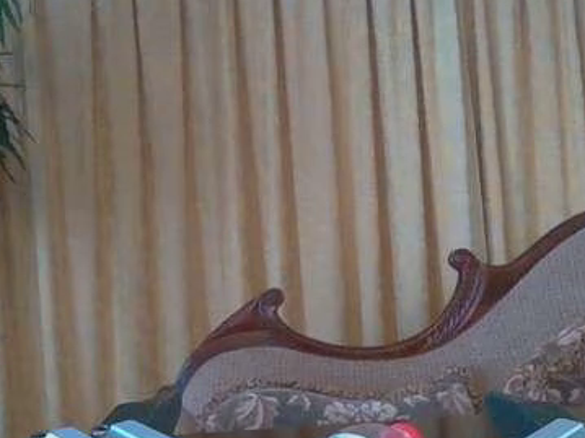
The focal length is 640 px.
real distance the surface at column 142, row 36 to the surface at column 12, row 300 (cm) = 107
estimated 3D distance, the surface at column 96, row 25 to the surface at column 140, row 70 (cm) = 23
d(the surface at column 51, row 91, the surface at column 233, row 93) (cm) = 66
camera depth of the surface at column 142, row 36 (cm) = 239
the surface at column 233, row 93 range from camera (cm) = 238
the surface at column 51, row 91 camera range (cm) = 236
